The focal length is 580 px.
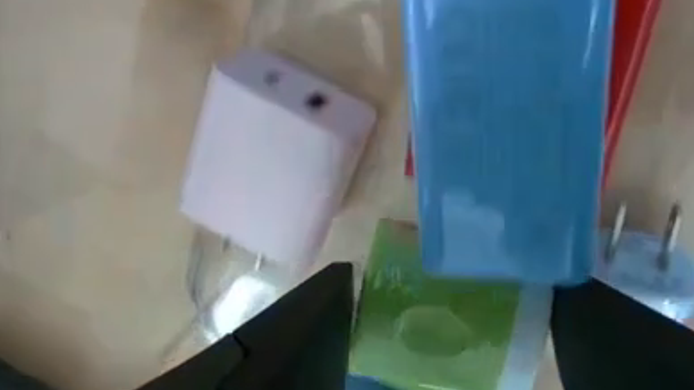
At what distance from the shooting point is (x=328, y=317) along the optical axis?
84 mm

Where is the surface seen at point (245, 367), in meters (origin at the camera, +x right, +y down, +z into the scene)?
(-0.011, 0.020, 0.067)

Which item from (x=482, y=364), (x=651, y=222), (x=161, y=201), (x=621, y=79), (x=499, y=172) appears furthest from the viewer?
(x=161, y=201)

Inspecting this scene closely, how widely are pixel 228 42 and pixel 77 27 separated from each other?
51mm

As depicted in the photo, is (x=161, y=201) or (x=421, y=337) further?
(x=161, y=201)

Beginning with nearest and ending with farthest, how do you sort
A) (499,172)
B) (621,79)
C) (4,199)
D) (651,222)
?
(499,172)
(621,79)
(651,222)
(4,199)

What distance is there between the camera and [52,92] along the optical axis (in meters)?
0.20

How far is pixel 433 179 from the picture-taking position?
8.3cm

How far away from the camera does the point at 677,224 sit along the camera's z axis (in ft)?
0.49

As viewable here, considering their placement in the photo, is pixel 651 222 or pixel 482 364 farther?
pixel 651 222

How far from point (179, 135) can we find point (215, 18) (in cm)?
4.1

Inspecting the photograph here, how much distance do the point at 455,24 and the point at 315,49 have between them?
0.306 feet

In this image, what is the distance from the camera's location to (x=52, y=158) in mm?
212

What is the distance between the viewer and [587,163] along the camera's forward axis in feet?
0.25

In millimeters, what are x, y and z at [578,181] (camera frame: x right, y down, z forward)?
(32, -2, 78)

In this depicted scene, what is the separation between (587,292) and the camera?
0.09 meters

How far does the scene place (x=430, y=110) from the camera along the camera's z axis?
8.0cm

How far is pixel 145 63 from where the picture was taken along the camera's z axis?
18.3 cm

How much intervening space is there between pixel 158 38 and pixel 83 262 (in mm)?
101

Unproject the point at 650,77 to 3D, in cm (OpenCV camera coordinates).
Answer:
(7.6, -2.9, 13.8)

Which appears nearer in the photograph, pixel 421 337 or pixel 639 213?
pixel 421 337

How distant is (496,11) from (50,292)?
0.757 ft

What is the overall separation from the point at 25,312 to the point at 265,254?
0.496 feet
